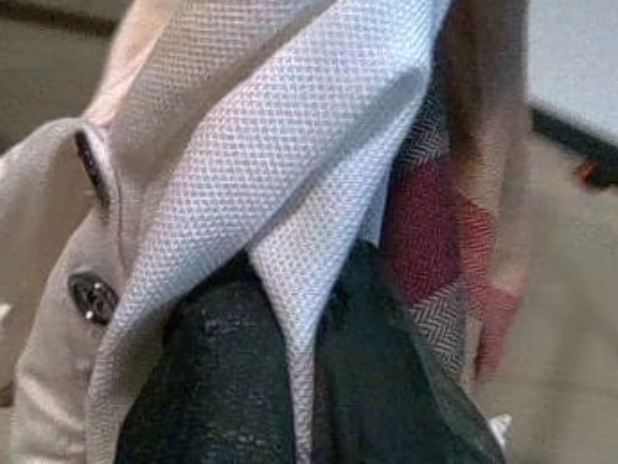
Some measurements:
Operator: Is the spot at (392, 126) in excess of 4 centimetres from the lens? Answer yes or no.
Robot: yes
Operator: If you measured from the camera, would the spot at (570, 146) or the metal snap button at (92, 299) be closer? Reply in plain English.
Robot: The metal snap button at (92, 299) is closer to the camera.
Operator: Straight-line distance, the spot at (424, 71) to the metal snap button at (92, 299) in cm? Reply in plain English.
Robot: I get 6.4 centimetres.
